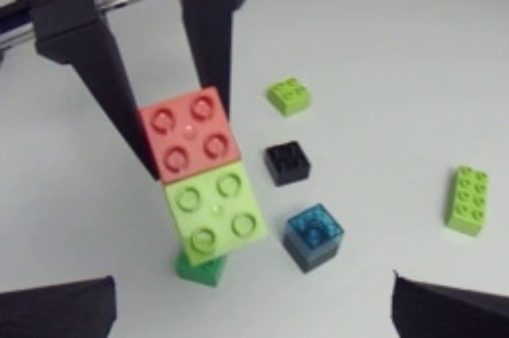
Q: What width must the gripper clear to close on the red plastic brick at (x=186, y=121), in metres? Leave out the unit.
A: 0.030
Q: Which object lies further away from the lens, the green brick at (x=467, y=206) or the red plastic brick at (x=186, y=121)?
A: green brick
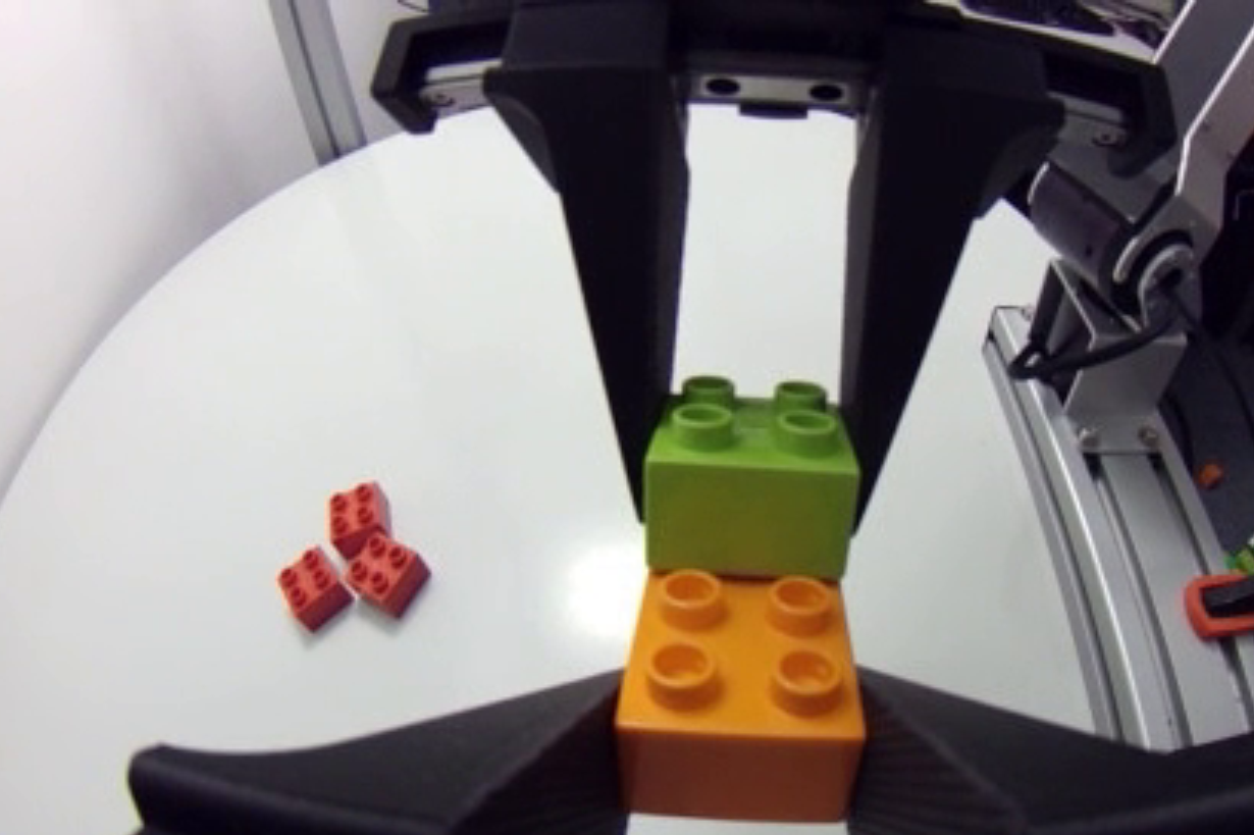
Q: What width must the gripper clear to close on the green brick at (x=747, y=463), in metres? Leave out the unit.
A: 0.031
